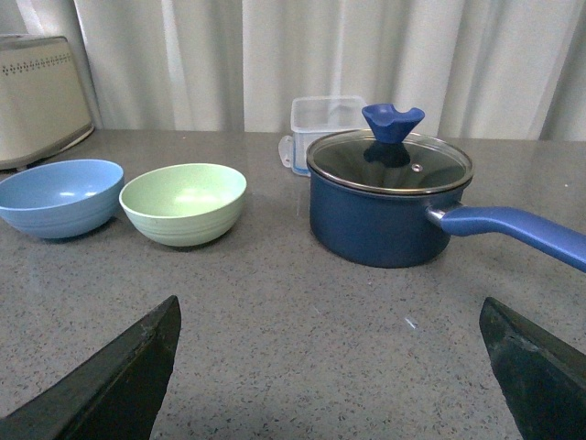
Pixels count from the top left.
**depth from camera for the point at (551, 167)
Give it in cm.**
59.3cm.

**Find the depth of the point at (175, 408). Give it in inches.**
9.3in.

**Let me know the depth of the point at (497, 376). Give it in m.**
0.093m.

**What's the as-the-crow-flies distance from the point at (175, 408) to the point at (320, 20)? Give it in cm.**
65.3cm.

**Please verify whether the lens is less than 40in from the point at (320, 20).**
Yep.

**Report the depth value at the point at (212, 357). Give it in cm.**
27.0cm.

